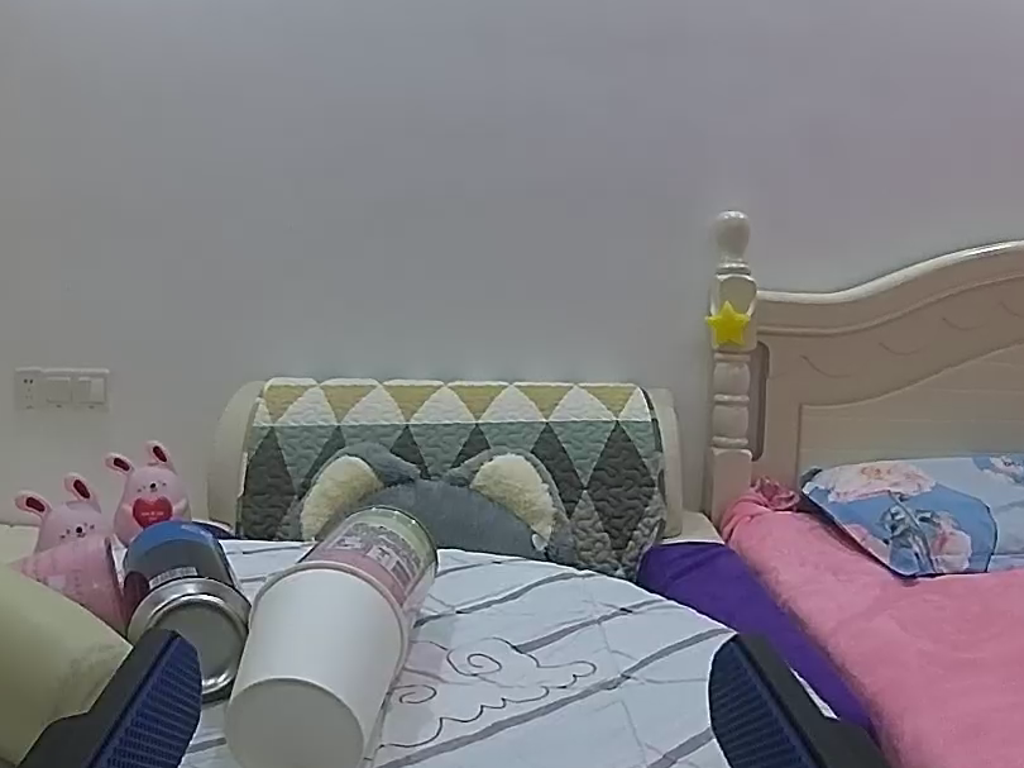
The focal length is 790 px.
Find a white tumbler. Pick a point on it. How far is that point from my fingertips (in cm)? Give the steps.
Where the fingertips would meet: pixel (457, 653), depth ≈ 12.9 cm
White tumbler: pixel (328, 635), depth ≈ 29.3 cm
Ahead = object depth - fingertip depth = 29.3 - 12.9 = 16.4 cm
Right of the fingertips ≈ -4.8 cm
Down from the fingertips ≈ 4.0 cm
Total distance = √(ahead² + right² + down²) = √(16.4² + (-4.8)² + 4.0²) = 17.5 cm
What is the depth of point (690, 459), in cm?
131.6
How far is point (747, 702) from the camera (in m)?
0.100
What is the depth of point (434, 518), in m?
1.040
